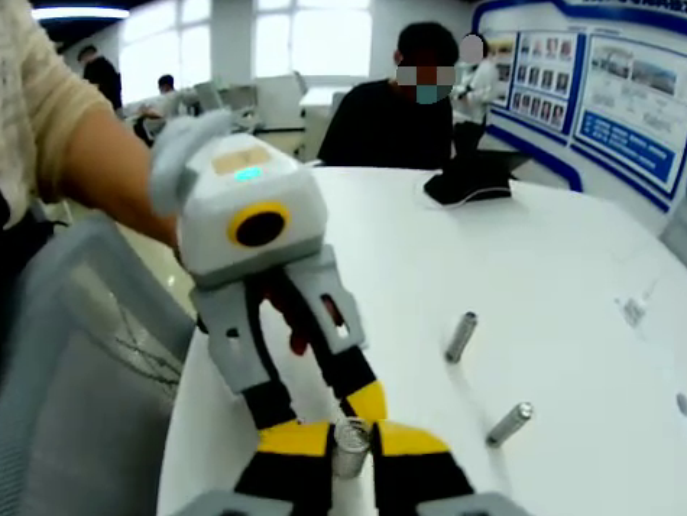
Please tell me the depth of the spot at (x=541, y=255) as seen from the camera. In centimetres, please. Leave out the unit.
42.6

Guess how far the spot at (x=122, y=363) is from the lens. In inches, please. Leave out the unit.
9.0

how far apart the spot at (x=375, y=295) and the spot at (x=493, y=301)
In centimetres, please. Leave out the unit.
14.6

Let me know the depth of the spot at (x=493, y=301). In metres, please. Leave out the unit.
0.334

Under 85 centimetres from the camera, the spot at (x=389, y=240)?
yes

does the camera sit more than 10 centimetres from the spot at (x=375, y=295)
yes

